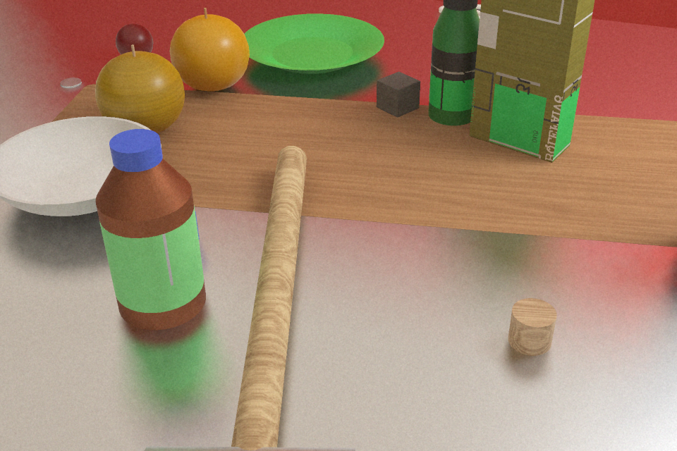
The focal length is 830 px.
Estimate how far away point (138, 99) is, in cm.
71.5
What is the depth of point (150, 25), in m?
0.987
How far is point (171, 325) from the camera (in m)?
0.546
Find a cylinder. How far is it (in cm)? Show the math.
Position in the image: (532, 326)
Endpoints: (527, 355), (536, 299)
Apparent span = √((536 − 527)² + (355 − 299)²) = 57 px
Physical span ≈ 3.6 cm
Distance = focal length × physical span / apparent span = 830 × 3.6 / 57 = 52.4 cm
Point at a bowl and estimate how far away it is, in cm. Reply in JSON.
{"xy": [59, 165], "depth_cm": 71.0}
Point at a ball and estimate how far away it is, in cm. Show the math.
Position in the image: (135, 38)
Endpoints: (116, 39), (152, 37)
Apparent span = √((152 − 116)² + (39 − 37)²) = 36 px
Physical span ≈ 3.8 cm
Distance = focal length × physical span / apparent span = 830 × 3.8 / 36 = 87.6 cm
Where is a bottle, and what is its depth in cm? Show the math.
Position in the image: (453, 63)
Endpoints: (431, 60), (475, 63)
Apparent span = √((475 − 431)² + (63 − 60)²) = 44 px
Physical span ≈ 4.0 cm
Distance = focal length × physical span / apparent span = 830 × 4.0 / 44 = 75.5 cm
